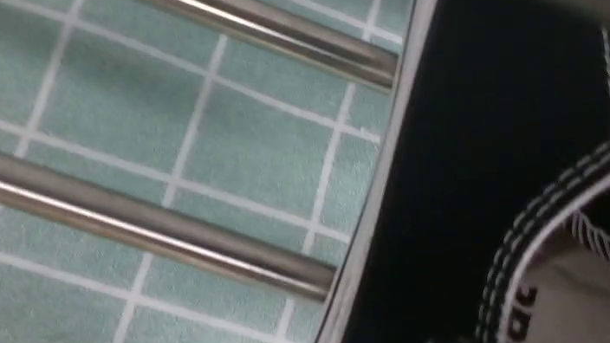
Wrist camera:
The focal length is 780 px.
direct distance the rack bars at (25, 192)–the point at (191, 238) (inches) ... 2.0
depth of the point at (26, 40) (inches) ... 10.0
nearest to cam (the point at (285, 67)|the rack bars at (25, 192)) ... rack bars at (25, 192)
